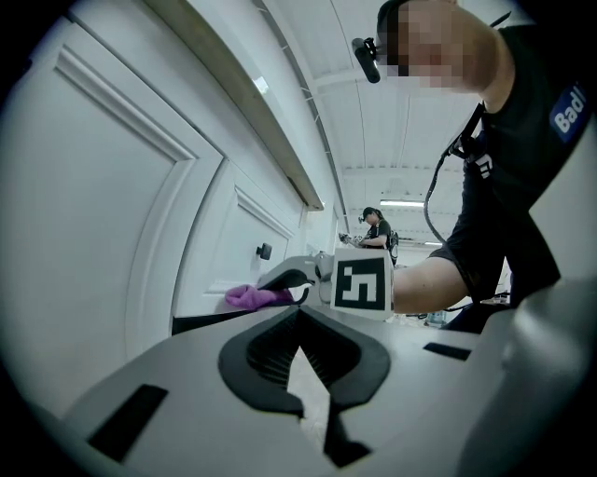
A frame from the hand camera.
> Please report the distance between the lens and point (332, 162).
273.1 cm, roughly.
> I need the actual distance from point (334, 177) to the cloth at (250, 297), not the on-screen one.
It's about 348.1 cm.
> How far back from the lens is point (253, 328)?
Around 7.0 cm.
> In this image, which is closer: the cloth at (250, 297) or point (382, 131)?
The cloth at (250, 297), I think.
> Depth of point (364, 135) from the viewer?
That's 208.9 cm.
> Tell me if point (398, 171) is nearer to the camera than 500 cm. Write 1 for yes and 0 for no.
1
